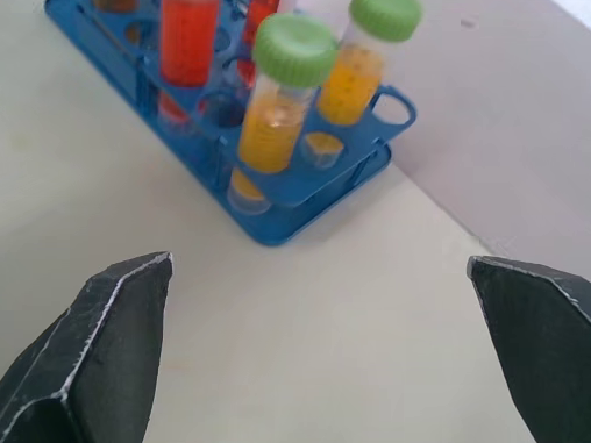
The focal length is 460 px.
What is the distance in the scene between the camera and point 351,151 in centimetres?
26.7

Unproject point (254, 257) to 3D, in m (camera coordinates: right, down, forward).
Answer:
(-0.024, 0.021, 0.263)

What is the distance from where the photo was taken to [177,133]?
0.917 ft

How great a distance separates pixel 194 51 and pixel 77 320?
0.200 meters

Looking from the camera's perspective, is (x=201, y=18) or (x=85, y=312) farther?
(x=201, y=18)

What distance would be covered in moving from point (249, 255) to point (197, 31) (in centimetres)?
12.2

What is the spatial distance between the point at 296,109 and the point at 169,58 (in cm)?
8.5

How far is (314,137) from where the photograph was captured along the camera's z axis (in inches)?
10.19

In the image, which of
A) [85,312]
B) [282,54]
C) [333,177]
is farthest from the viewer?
[333,177]

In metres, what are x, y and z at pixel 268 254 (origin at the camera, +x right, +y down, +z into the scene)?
(-0.016, 0.019, 0.267)

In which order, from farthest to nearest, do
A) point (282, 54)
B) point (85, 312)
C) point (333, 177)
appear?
point (333, 177) → point (282, 54) → point (85, 312)

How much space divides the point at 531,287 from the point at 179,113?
0.765 feet

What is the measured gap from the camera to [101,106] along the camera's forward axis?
0.291 metres

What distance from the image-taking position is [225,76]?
0.268m

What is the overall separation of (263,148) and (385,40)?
3.12 inches

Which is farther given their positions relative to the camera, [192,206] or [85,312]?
[192,206]

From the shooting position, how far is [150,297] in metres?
0.086

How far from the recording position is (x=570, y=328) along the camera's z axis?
7.1cm

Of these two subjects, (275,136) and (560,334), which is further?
(275,136)

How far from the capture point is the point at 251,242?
0.268m

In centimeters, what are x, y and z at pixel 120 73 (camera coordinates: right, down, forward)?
(-11.3, -9.5, 29.1)

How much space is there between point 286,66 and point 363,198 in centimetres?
14.1

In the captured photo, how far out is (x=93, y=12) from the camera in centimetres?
26.8
